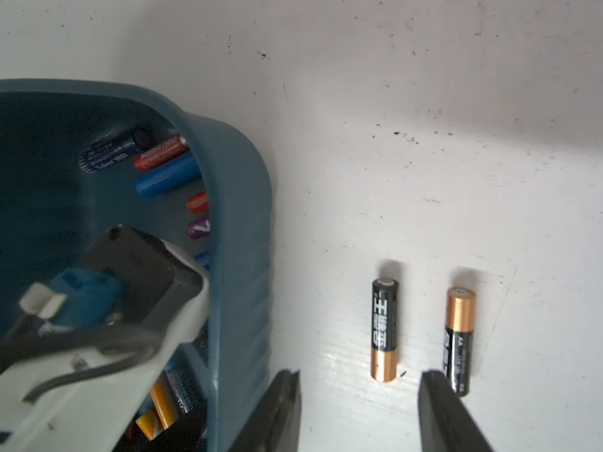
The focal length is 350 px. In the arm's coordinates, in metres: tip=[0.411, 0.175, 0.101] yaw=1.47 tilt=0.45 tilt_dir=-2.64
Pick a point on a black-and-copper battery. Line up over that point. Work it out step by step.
Black-and-copper battery: at (383, 286)
Spot straight below the gripper: (398, 280)
Offset right in the picture: about -0.007 m
Offset up in the picture: about -0.002 m
Picture right, in the arm's axes = (cos(yaw), sin(yaw)) = (cos(1.47), sin(1.47)) = (0.101, 0.995)
Picture up, in the arm's axes = (-sin(yaw), cos(yaw)) = (-0.995, 0.101)
Move = offset right * picture right + offset up * picture up = -0.007 * (0.101, 0.995) + (-0.002) * (-0.995, 0.101) = (0.001, -0.007) m
Goal = tip + move = (0.411, 0.175) + (0.001, -0.007) = (0.412, 0.168) m
Length of the move = sqrt(0.001^2 + (-0.007)^2) = 0.007 m
Already lined up (within 0.02 m)? 0.007 < 0.02, so yes
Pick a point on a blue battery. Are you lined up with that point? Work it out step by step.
Blue battery: at (178, 171)
Spot straight below the gripper: (398, 280)
Offset right in the picture: about -0.126 m
Offset up in the picture: about 0.050 m
Picture right, in the arm's axes = (cos(yaw), sin(yaw)) = (cos(1.47), sin(1.47)) = (0.101, 0.995)
Picture up, in the arm's axes = (-sin(yaw), cos(yaw)) = (-0.995, 0.101)
Move = offset right * picture right + offset up * picture up = -0.126 * (0.101, 0.995) + 0.050 * (-0.995, 0.101) = (-0.062, -0.120) m
Goal = tip + move = (0.411, 0.175) + (-0.062, -0.120) = (0.349, 0.055) m
Length of the move = sqrt((-0.062)^2 + (-0.120)^2) = 0.135 m
Lined up (within 0.02 m)? 0.135 >= 0.02, so no
